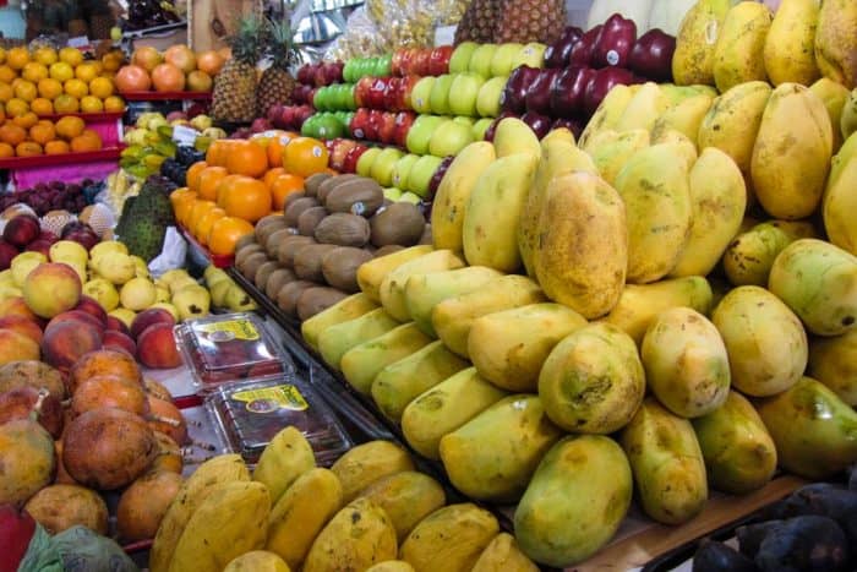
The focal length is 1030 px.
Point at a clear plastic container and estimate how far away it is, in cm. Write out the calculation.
Location: (274, 414)
Opposite edges: (206, 403), (347, 434)
Size in pixels = sqrt((347 - 206)^2 + (434 - 403)^2) = 144 px
True size ≈ 16.9 cm
Depth = focal length * true size / size in pixels = 1030 * 16.9 / 144 = 120.9 cm
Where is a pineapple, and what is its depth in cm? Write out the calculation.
Location: (239, 75)
Opposite edges: (228, 121), (252, 16)
Size in pixels = sqrt((252 - 228)^2 + (121 - 16)^2) = 108 px
True size ≈ 30.5 cm
Depth = focal length * true size / size in pixels = 1030 * 30.5 / 108 = 290.9 cm
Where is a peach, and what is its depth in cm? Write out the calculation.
Location: (70, 343)
Opposite edges: (44, 355), (98, 330)
Size in pixels = sqrt((98 - 44)^2 + (355 - 330)^2) = 60 px
True size ≈ 7.5 cm
Depth = focal length * true size / size in pixels = 1030 * 7.5 / 60 = 128.8 cm
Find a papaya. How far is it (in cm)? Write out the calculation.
Location: (574, 501)
Opposite edges: (536, 561), (612, 440)
Size in pixels = sqrt((612 - 536)^2 + (561 - 440)^2) = 143 px
True size ≈ 11.4 cm
Depth = focal length * true size / size in pixels = 1030 * 11.4 / 143 = 82.1 cm
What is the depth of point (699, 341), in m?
0.834
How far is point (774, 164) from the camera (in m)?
0.939
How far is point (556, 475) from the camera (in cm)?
82.4
